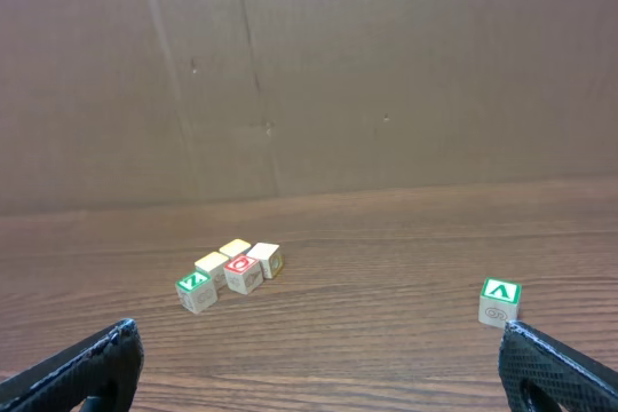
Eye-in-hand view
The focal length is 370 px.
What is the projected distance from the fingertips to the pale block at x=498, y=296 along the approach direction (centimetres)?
18.2 cm along the approach axis.
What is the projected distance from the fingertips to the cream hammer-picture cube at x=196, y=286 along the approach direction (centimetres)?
24.8 cm along the approach axis.
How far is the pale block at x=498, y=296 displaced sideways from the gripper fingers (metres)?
0.152 m to the right to line up with the pale block at x=498, y=296.
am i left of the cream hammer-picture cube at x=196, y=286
No
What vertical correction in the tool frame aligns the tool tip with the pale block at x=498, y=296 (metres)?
The gripper's vertical error to the pale block at x=498, y=296, expressed in its own frame, is 0.130 m down.
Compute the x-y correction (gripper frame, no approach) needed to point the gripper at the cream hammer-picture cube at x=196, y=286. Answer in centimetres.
Aligning the claw with the cream hammer-picture cube at x=196, y=286 in the gripper's frame takes 13.1 cm to the left and 17.1 cm down.
